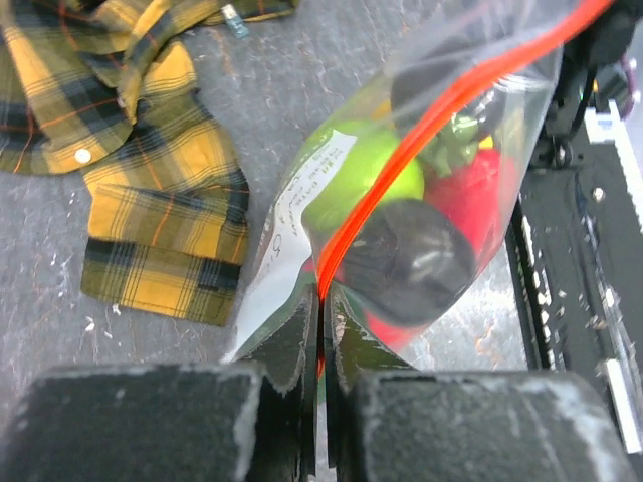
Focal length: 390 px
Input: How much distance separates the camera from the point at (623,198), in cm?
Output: Approx. 38 cm
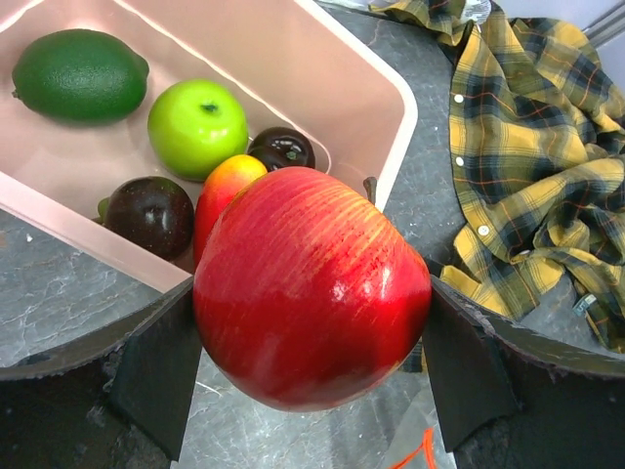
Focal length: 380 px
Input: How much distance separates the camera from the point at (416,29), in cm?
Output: Approx. 54 cm
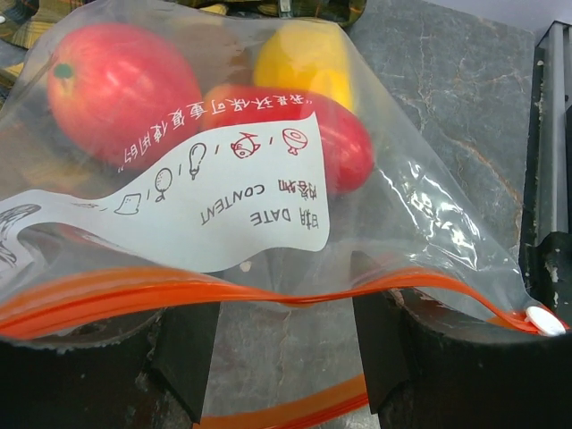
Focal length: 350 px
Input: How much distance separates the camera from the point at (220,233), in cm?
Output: Approx. 11 cm
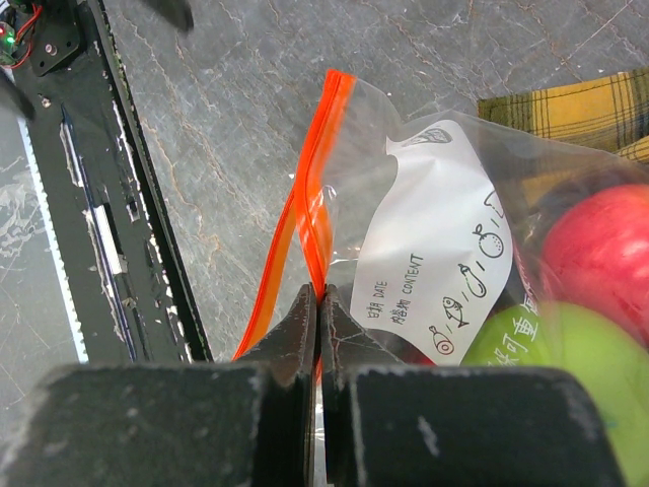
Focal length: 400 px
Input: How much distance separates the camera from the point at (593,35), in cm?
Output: Approx. 25 cm
